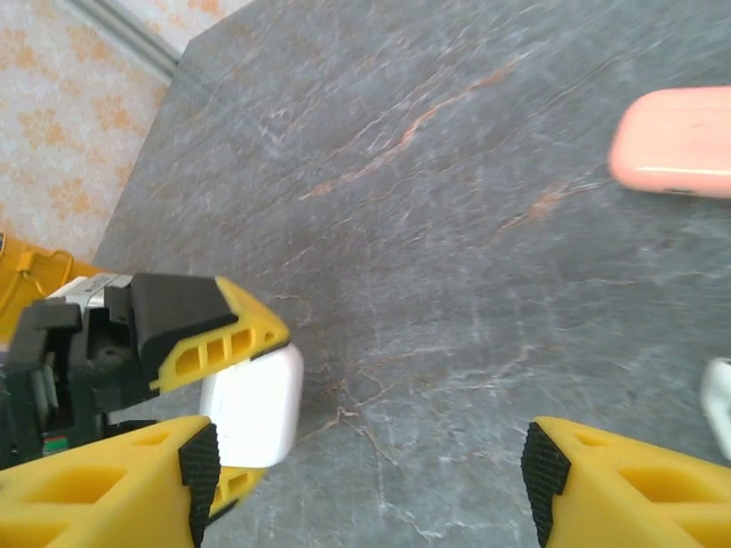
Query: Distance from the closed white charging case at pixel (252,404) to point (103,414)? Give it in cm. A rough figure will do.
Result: About 6 centimetres, straight-line.
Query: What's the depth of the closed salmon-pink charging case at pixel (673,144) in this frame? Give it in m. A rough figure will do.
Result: I'd say 0.17 metres.
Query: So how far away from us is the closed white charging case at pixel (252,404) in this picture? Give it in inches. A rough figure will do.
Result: 8 inches or so.
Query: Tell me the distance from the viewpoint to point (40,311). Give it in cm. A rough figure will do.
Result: Roughly 16 centimetres from the viewpoint.
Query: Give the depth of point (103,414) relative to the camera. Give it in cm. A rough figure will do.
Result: The camera is 15 centimetres from point (103,414).
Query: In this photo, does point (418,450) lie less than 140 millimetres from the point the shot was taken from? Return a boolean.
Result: false
